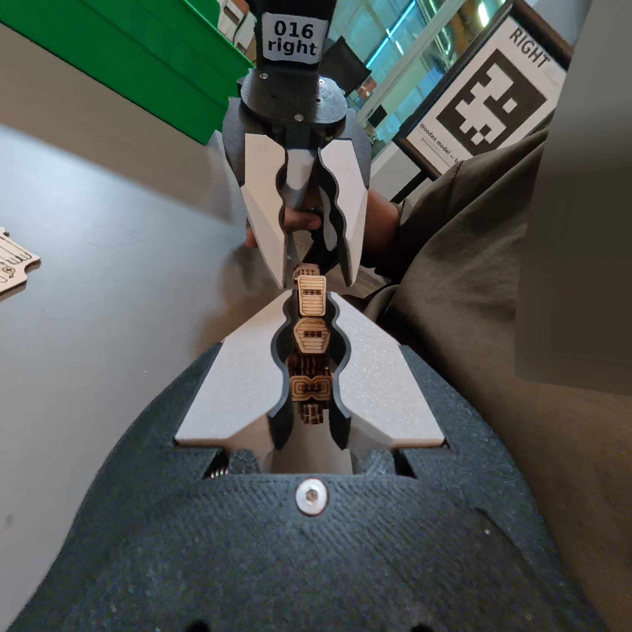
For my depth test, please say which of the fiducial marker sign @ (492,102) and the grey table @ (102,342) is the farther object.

The fiducial marker sign is further.

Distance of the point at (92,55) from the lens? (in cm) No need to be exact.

Estimated at 23 centimetres.

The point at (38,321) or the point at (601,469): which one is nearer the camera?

the point at (38,321)

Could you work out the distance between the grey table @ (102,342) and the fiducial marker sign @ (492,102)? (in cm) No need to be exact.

Around 82 centimetres.

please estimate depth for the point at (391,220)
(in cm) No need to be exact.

Looks like 39 centimetres.

